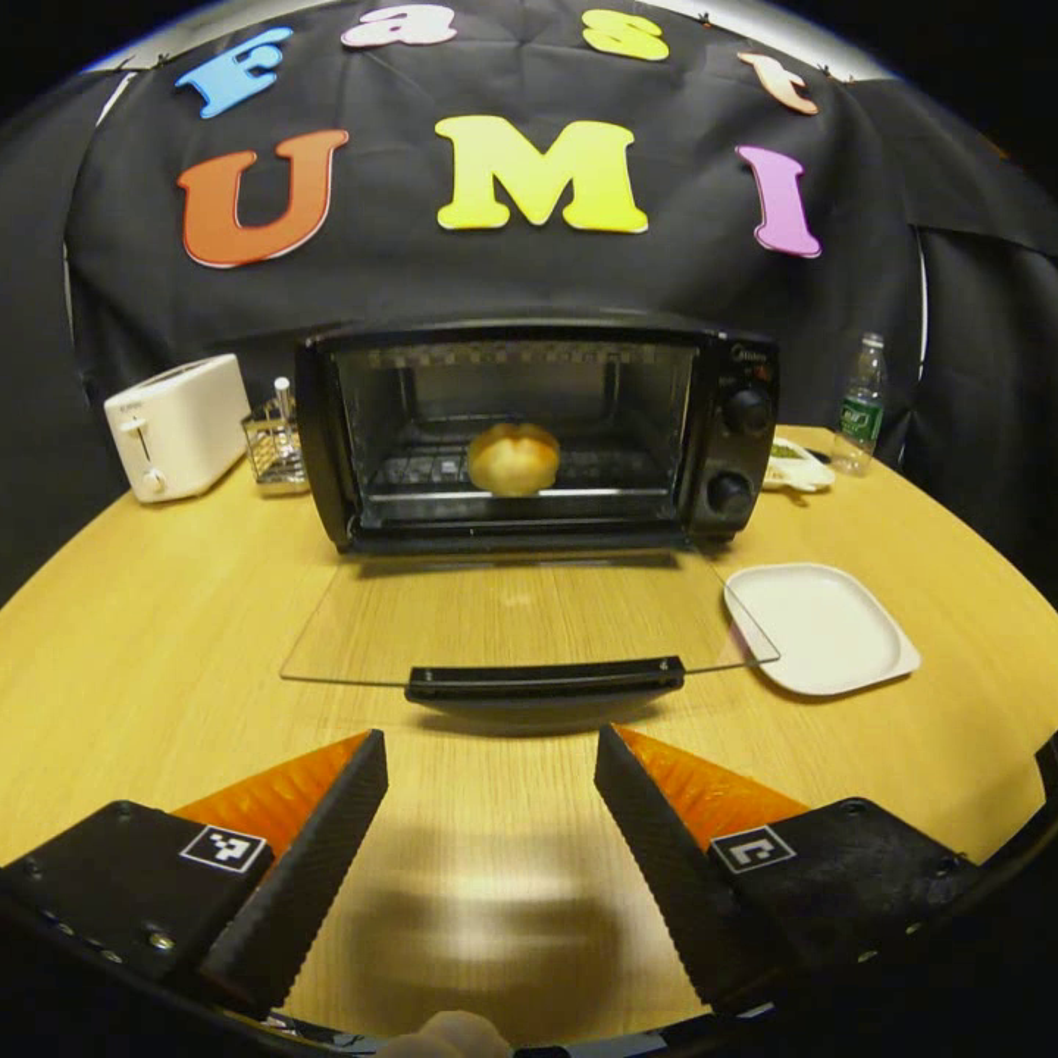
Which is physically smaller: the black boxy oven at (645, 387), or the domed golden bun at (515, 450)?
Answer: domed golden bun
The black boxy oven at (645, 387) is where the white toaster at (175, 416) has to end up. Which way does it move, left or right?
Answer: right
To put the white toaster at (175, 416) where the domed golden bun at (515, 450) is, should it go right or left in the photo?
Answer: right
